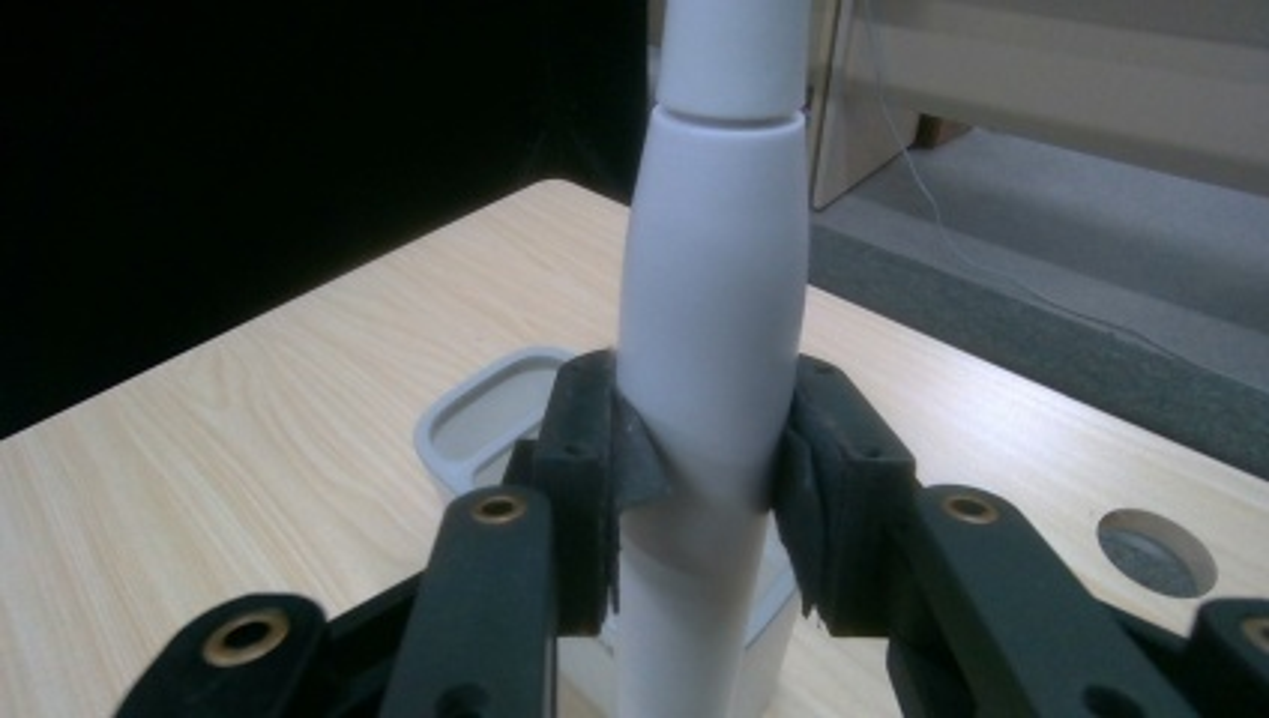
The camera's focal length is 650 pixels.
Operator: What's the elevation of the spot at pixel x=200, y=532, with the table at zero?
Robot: around 0 millimeters
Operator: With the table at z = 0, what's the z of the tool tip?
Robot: around 218 millimeters
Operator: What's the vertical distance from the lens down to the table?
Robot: around 299 millimeters
